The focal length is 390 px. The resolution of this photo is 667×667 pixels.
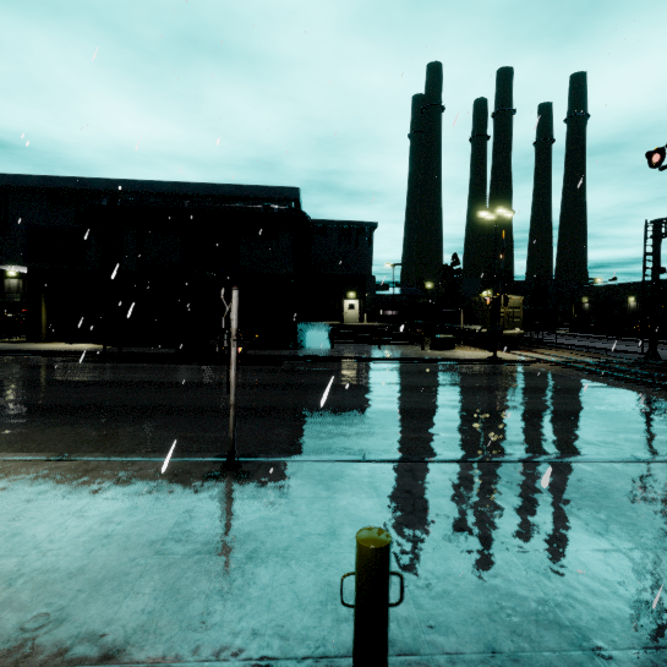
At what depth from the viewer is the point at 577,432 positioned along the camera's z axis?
9.64 m

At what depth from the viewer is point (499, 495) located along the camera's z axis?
221 inches

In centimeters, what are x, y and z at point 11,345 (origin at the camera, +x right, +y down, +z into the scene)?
(-1930, 70, 2377)

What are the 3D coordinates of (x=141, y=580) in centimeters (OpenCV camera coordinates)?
(-178, 228, 373)

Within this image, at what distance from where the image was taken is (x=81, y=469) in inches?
243

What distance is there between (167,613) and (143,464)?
351 centimetres

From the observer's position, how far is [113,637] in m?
3.11

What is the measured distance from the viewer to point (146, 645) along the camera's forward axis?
3.04 metres

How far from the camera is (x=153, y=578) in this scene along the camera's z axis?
12.4 feet

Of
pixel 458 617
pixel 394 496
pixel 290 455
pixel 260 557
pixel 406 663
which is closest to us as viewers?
pixel 406 663

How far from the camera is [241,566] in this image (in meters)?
3.97

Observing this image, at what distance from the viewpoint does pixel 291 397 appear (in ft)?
42.1

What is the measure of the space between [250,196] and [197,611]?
25005 mm

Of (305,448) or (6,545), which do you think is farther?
(305,448)

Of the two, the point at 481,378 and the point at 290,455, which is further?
the point at 481,378

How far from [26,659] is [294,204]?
87.5 ft

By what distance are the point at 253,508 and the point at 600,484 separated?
521 cm

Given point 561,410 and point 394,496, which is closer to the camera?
point 394,496

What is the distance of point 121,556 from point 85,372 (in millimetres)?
14892

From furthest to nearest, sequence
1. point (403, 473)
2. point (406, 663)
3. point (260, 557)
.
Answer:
point (403, 473), point (260, 557), point (406, 663)

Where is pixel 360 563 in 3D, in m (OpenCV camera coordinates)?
(0.16, 1.33, 2.33)

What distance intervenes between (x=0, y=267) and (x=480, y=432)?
31893 mm

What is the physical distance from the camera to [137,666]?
2865 mm
